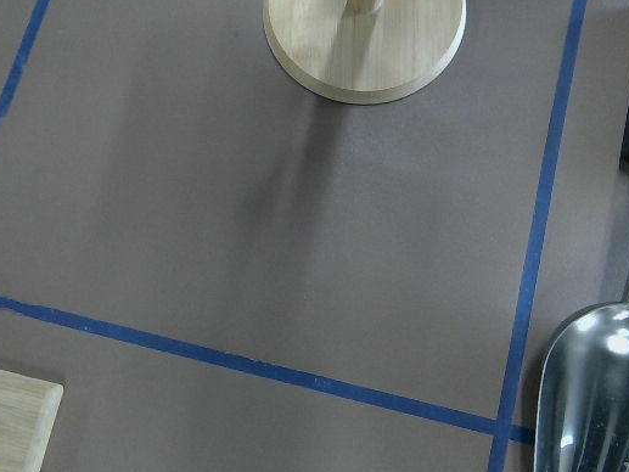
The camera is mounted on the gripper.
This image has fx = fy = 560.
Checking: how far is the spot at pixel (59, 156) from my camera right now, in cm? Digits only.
40.6
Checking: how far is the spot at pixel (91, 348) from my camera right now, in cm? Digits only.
37.9
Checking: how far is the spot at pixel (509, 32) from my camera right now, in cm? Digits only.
42.7
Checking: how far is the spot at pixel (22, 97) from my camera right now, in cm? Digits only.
41.5
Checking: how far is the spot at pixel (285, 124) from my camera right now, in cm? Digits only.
41.2
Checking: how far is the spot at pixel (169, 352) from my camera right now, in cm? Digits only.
37.9
